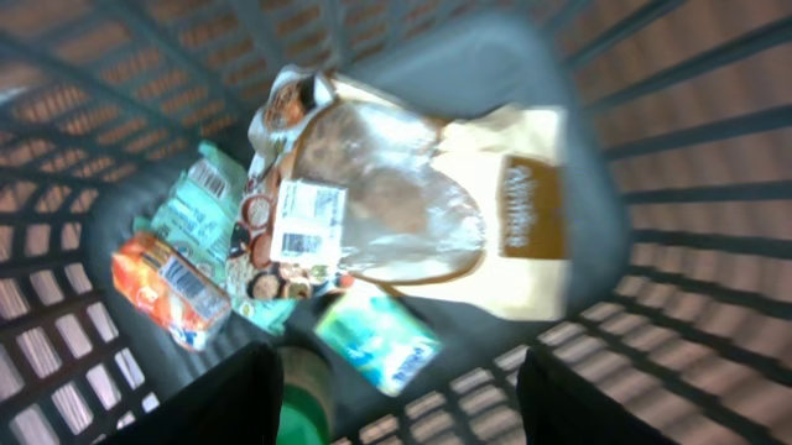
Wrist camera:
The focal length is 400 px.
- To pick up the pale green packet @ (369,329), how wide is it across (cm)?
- About 5.4cm, judging by the image.
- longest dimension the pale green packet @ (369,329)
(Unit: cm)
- Estimated 7.5cm.
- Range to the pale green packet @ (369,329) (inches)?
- I'd say 11.0in.
